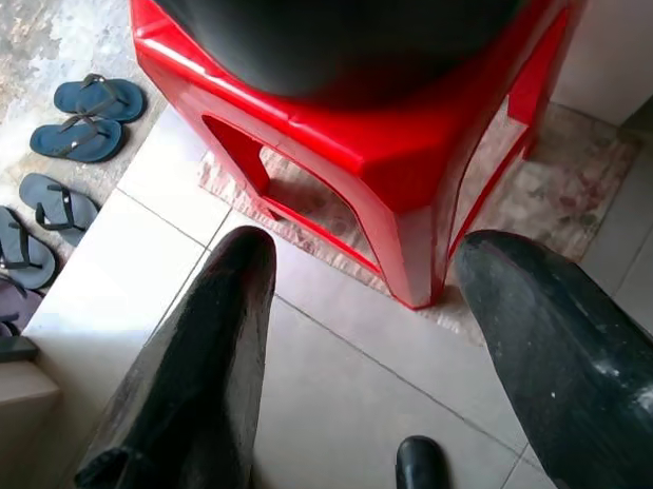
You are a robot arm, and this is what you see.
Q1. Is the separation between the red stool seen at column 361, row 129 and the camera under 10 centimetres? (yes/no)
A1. No.

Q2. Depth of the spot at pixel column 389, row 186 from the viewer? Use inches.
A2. 10.0

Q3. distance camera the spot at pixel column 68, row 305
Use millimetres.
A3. 803

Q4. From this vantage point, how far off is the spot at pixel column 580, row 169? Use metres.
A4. 0.629

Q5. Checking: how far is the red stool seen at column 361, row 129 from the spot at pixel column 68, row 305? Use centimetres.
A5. 77.2

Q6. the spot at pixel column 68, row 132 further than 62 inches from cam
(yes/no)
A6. No.

